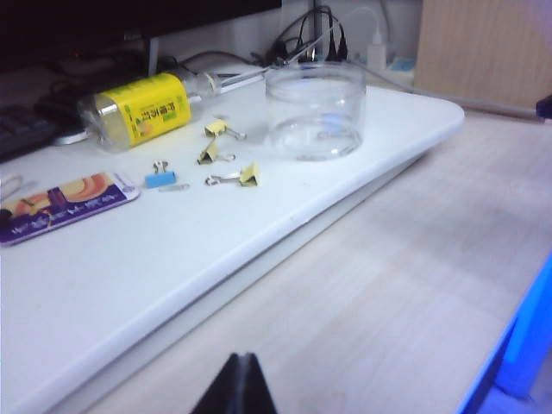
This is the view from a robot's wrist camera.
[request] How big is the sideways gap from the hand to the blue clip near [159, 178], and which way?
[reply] Left: 10.7cm
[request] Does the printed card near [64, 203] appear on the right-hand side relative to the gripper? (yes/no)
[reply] No
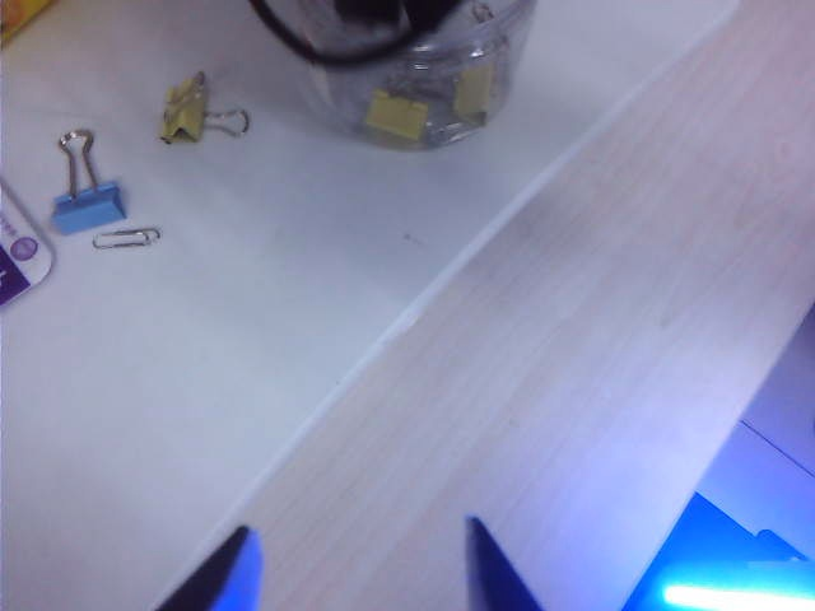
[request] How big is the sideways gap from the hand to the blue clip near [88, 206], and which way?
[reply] Left: 13.0cm
